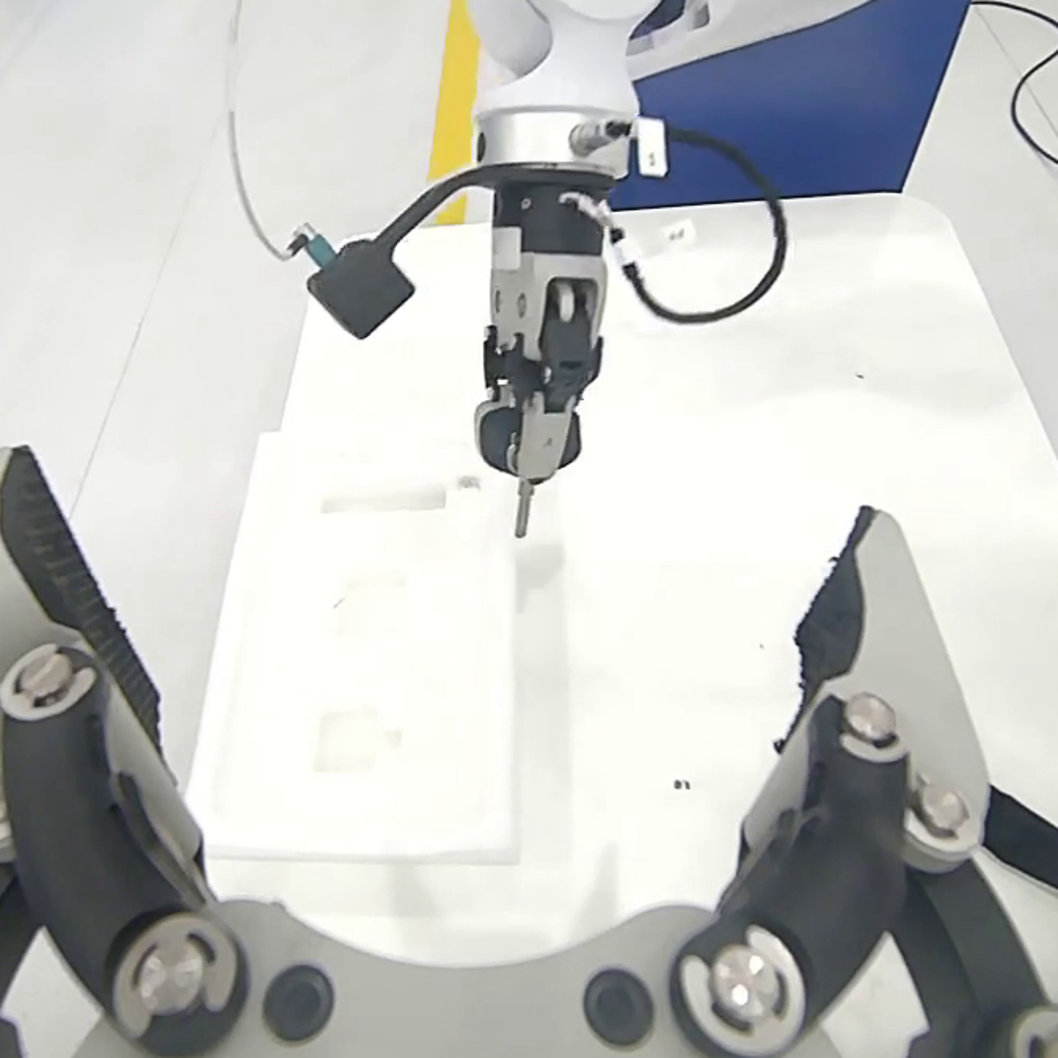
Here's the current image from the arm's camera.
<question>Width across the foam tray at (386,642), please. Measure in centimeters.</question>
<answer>roughly 19.8 centimeters</answer>
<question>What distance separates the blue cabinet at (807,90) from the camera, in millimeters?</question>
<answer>roughly 681 millimeters</answer>
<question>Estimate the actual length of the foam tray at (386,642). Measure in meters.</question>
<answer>roughly 0.279 meters</answer>
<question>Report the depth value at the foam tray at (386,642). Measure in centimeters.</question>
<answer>roughly 49.7 centimeters</answer>
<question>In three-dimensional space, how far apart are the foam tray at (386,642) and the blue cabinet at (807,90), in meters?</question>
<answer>roughly 0.623 meters</answer>
